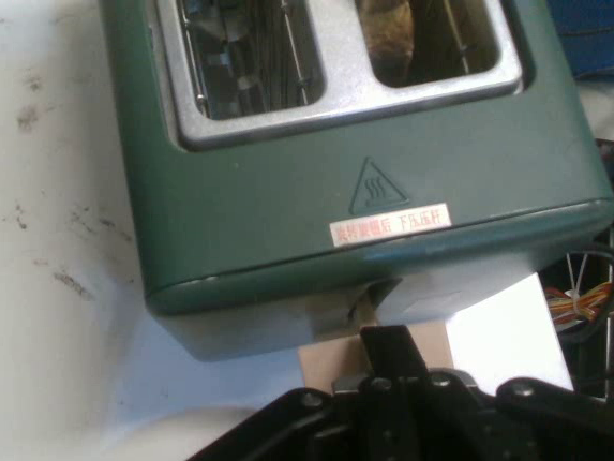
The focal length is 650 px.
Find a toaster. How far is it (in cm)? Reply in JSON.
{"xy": [343, 163], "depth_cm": 16.7}
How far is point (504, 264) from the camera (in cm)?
19.0
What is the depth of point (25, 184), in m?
0.335
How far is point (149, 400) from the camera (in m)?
0.308
